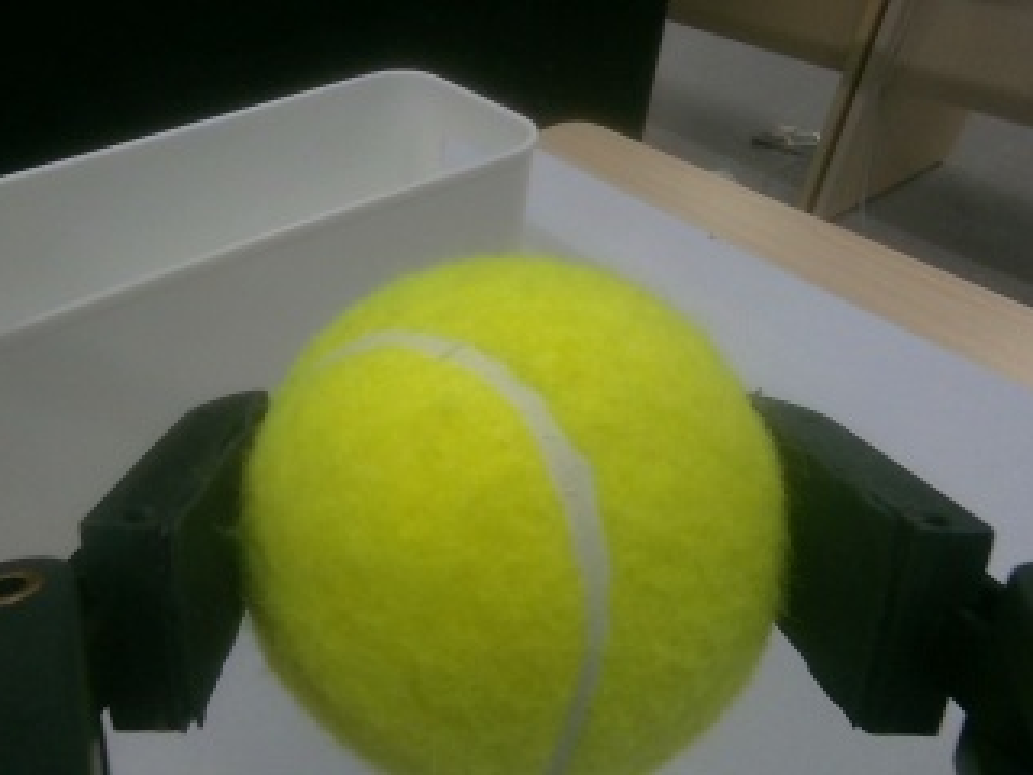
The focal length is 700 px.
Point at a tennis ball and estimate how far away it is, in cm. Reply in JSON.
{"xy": [514, 511], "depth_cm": 6.3}
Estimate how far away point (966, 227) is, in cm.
159.9
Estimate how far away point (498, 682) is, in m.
0.065
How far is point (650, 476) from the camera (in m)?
0.066
